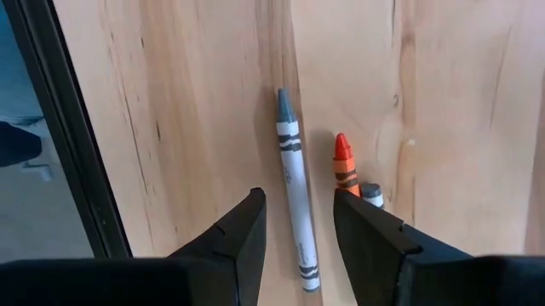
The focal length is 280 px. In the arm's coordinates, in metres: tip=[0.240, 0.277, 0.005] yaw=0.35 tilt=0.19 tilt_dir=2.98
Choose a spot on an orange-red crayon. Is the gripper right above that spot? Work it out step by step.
Orange-red crayon: at (343, 160)
Where the gripper would land: (305, 193)
Error right in the image ≈ 0.014 m
Error up in the image ≈ 0.016 m
Image right, in the arm's axes = (cos(yaw), sin(yaw)) = (cos(0.35), sin(0.35)) = (0.939, 0.343)
Image up, in the arm's axes = (-sin(yaw), cos(yaw)) = (-0.343, 0.939)
Move = error right × image right + error up × image up = 0.014 × (0.939, 0.343) + 0.016 × (-0.343, 0.939) = (0.008, 0.020) m
Target = tip + move = (0.240, 0.277) + (0.008, 0.020) = (0.248, 0.297) m
Length of the move = √(0.008² + 0.020²) = 0.022 m
Lined up (within 0.02 m)? 0.022 ≥ 0.02, so no
